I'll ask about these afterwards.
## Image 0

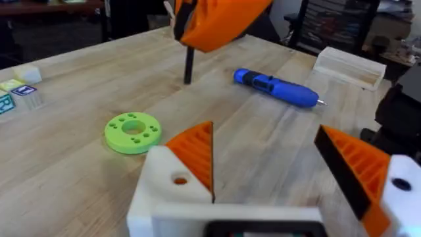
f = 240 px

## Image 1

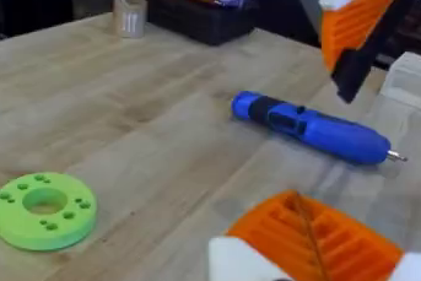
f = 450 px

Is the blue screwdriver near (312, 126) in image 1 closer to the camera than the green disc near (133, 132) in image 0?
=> No.
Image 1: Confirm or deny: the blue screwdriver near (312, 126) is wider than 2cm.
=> Yes.
